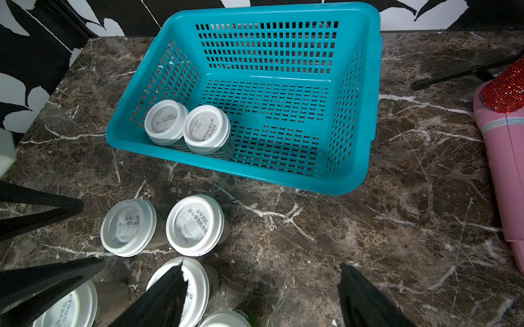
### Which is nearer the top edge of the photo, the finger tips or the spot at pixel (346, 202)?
The spot at pixel (346, 202) is closer to the top edge than the finger tips.

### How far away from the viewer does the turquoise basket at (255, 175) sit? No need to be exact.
Somewhere near 8 in.

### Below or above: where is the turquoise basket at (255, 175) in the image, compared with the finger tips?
In the image, the turquoise basket at (255, 175) is above the finger tips.

